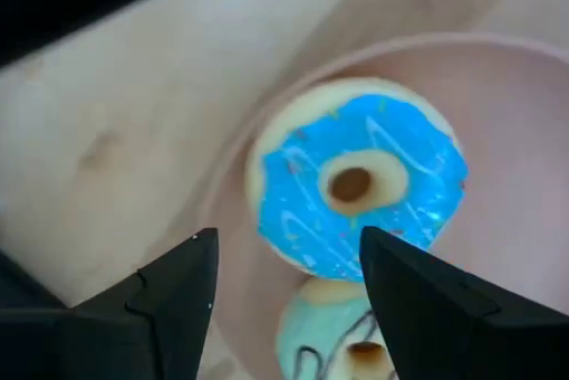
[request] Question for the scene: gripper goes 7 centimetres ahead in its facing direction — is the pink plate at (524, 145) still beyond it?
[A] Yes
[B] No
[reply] B
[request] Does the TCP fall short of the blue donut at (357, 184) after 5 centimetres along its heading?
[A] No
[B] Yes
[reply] A
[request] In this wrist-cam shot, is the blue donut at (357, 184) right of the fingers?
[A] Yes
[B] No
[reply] A
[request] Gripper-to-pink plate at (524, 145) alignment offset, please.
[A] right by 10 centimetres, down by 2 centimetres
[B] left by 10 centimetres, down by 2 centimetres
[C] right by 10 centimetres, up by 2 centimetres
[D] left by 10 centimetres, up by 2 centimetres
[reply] C
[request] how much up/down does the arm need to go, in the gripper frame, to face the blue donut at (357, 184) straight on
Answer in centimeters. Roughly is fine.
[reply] up by 1 centimetre
